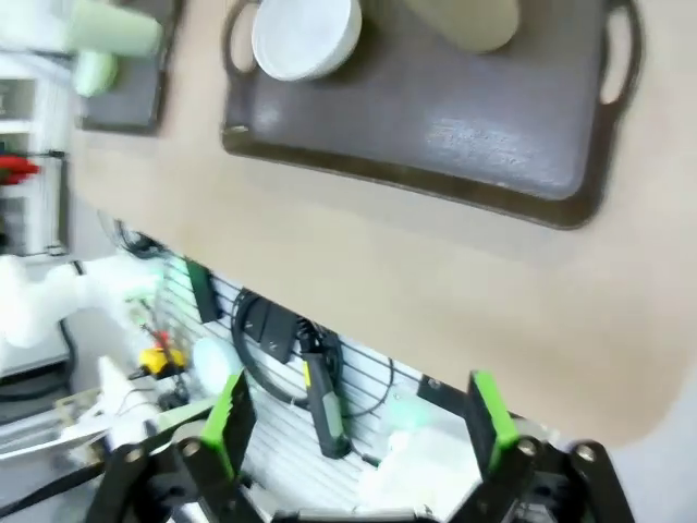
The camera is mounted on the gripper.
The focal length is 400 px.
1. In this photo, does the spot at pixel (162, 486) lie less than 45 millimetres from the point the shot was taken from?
no
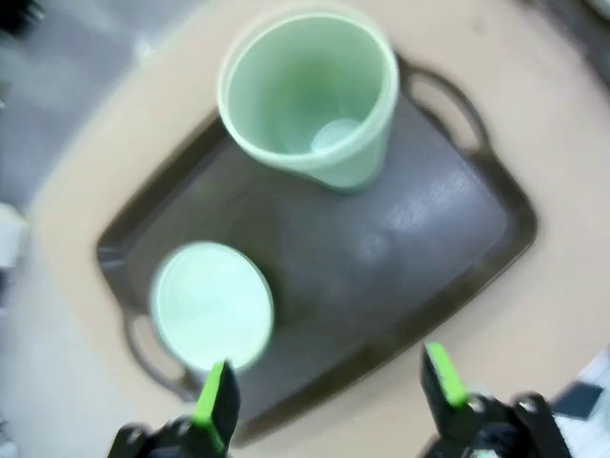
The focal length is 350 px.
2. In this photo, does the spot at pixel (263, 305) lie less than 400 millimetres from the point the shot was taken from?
yes
